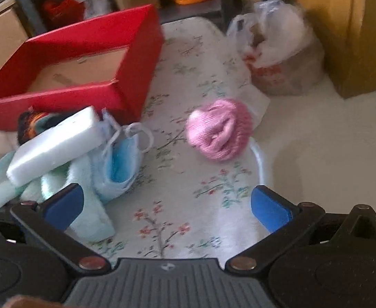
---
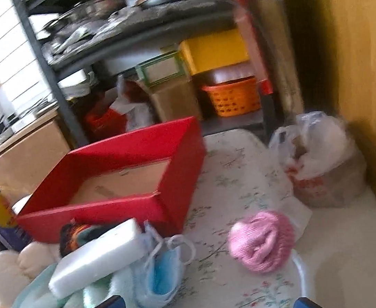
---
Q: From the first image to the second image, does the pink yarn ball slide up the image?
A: no
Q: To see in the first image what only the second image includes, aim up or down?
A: up
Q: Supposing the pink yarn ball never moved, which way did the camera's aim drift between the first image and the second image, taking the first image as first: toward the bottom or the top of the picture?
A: the top
